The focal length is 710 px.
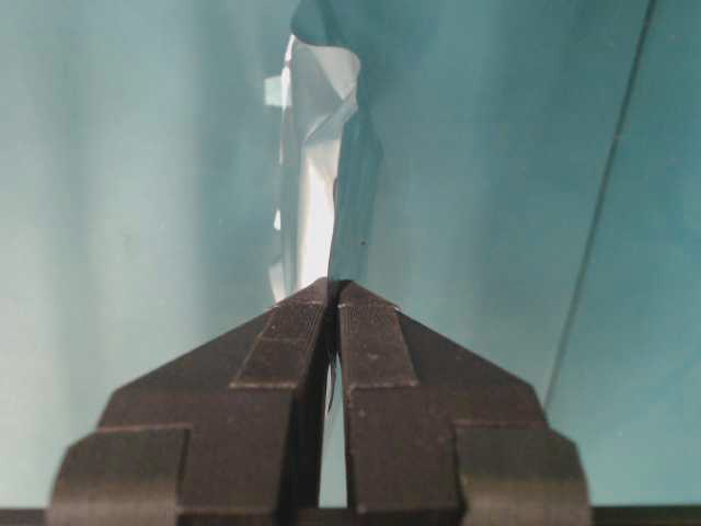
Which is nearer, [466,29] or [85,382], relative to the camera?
[466,29]

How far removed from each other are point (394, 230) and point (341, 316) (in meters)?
0.217

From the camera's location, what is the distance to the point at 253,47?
11.34 inches

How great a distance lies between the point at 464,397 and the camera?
86 millimetres

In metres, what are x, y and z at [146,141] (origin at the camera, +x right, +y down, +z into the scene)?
(-0.084, -0.056, 0.301)

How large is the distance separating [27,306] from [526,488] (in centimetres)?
30.3

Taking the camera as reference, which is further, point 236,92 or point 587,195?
point 587,195

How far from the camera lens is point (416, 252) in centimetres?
34.6

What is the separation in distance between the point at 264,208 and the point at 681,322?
0.781 feet

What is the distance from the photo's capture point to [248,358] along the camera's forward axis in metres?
0.101

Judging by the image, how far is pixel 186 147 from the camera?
30.5 cm

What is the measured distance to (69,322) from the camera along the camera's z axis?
339 mm

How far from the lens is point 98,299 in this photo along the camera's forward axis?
335mm

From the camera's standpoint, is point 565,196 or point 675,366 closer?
point 565,196

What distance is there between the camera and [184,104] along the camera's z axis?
0.295 meters

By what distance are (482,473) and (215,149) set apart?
0.826 feet

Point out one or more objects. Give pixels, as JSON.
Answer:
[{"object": "bag", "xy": [319, 164]}]

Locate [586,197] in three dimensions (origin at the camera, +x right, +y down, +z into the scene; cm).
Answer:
(11.6, -3.7, 34.4)
